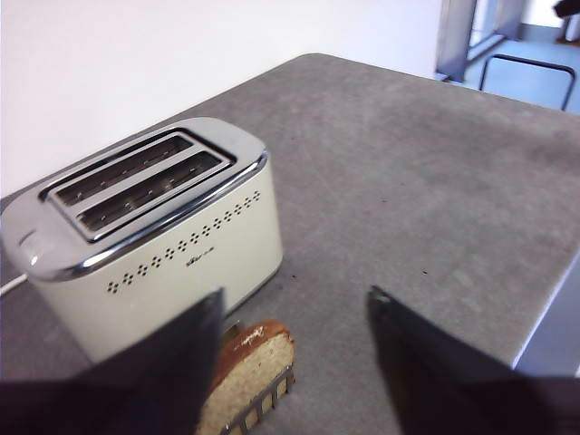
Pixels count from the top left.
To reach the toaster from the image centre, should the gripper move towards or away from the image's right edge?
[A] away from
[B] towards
A
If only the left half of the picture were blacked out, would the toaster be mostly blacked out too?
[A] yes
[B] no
A
